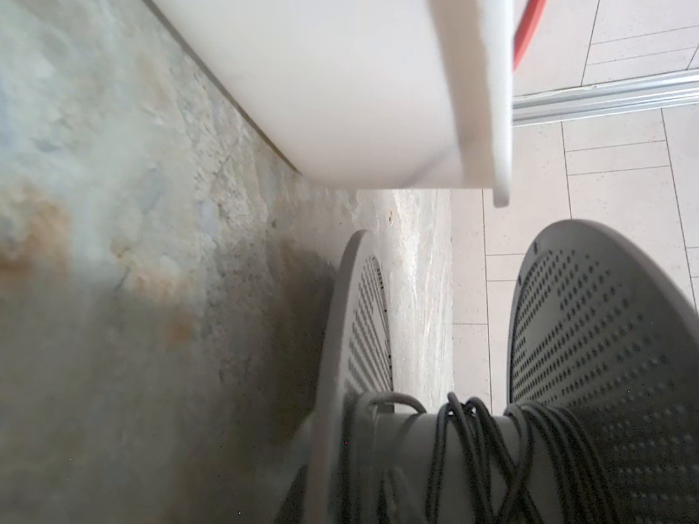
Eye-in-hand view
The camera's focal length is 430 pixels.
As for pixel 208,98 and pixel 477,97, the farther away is pixel 208,98.
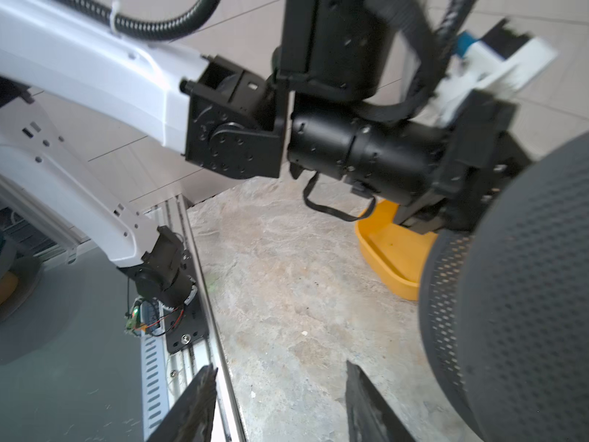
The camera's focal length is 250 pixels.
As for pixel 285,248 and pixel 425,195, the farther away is pixel 285,248.
